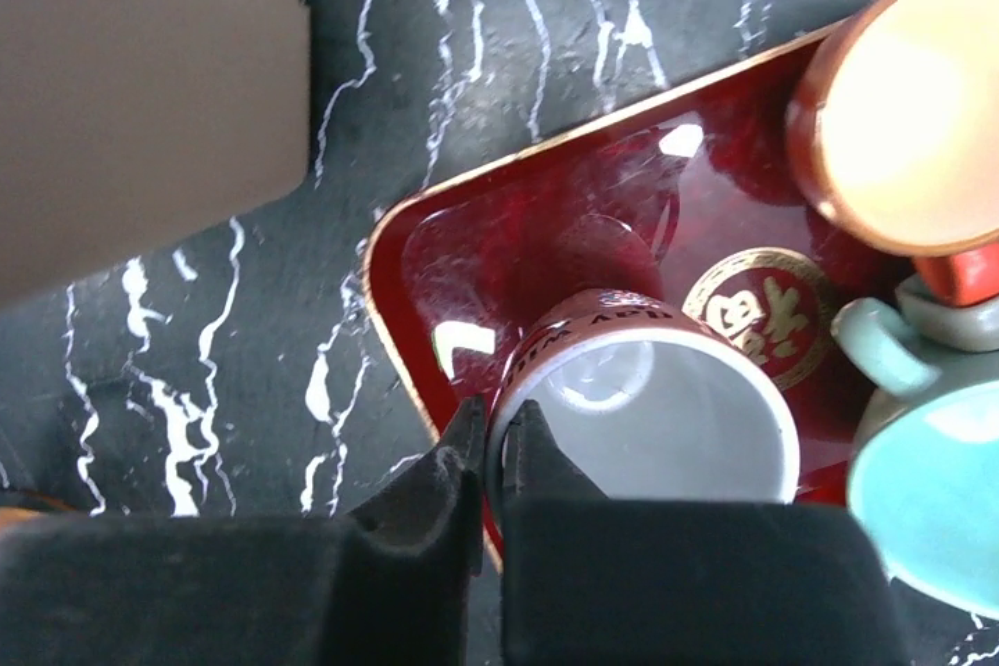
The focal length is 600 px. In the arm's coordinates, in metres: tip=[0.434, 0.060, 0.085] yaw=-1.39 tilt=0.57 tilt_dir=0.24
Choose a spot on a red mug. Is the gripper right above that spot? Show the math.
Red mug: pixel (644, 403)
Going straight down, the gripper lands at: (515, 332)
Gap right in the image: about 0.042 m
Gap up in the image: about -0.014 m
Image right, in the arm's axes = (cos(yaw), sin(yaw)) = (cos(-1.39), sin(-1.39)) = (0.180, -0.984)
Image up, in the arm's axes = (-sin(yaw), cos(yaw)) = (0.984, 0.180)
Move = gap right * image right + gap up * image up = 0.042 * (0.180, -0.984) + (-0.014) * (0.984, 0.180) = (-0.006, -0.044) m
New position = tip + move = (0.434, 0.060) + (-0.006, -0.044) = (0.428, 0.016) m
Distance to move = sqrt((-0.006)^2 + (-0.044)^2) = 0.044 m
Lined up (within 0.02 m)? 0.044 >= 0.02, so no
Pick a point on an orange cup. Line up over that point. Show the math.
Orange cup: pixel (963, 120)
Going straight down, the gripper lands at: (515, 332)
Gap right in the image: about 0.112 m
Gap up in the image: about 0.068 m
Image right, in the arm's axes = (cos(yaw), sin(yaw)) = (cos(-1.39), sin(-1.39)) = (0.180, -0.984)
Image up, in the arm's axes = (-sin(yaw), cos(yaw)) = (0.984, 0.180)
Move = gap right * image right + gap up * image up = 0.112 * (0.180, -0.984) + 0.068 * (0.984, 0.180) = (0.087, -0.098) m
New position = tip + move = (0.434, 0.060) + (0.087, -0.098) = (0.521, -0.038) m
Distance to move = sqrt(0.087^2 + (-0.098)^2) = 0.131 m
Lined up before moving (within 0.02 m)? 0.131 >= 0.02, so no
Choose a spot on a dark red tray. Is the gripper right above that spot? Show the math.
Dark red tray: pixel (525, 237)
Going straight down, the gripper lands at: (515, 332)
Gap right in the image: about 0.004 m
Gap up in the image: about 0.033 m
Image right, in the arm's axes = (cos(yaw), sin(yaw)) = (cos(-1.39), sin(-1.39)) = (0.180, -0.984)
Image up, in the arm's axes = (-sin(yaw), cos(yaw)) = (0.984, 0.180)
Move = gap right * image right + gap up * image up = 0.004 * (0.180, -0.984) + 0.033 * (0.984, 0.180) = (0.033, 0.002) m
New position = tip + move = (0.434, 0.060) + (0.033, 0.002) = (0.467, 0.062) m
Distance to move = sqrt(0.033^2 + 0.002^2) = 0.033 m
Lined up (within 0.02 m)? 0.033 >= 0.02, so no
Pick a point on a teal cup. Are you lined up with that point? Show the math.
Teal cup: pixel (998, 501)
Going straight down, the gripper lands at: (515, 332)
Gap right in the image: about 0.164 m
Gap up in the image: about -0.052 m
Image right, in the arm's axes = (cos(yaw), sin(yaw)) = (cos(-1.39), sin(-1.39)) = (0.180, -0.984)
Image up, in the arm's axes = (-sin(yaw), cos(yaw)) = (0.984, 0.180)
Move = gap right * image right + gap up * image up = 0.164 * (0.180, -0.984) + (-0.052) * (0.984, 0.180) = (-0.022, -0.171) m
New position = tip + move = (0.434, 0.060) + (-0.022, -0.171) = (0.412, -0.111) m
Distance to move = sqrt((-0.022)^2 + (-0.171)^2) = 0.172 m
Lined up (within 0.02 m)? 0.172 >= 0.02, so no
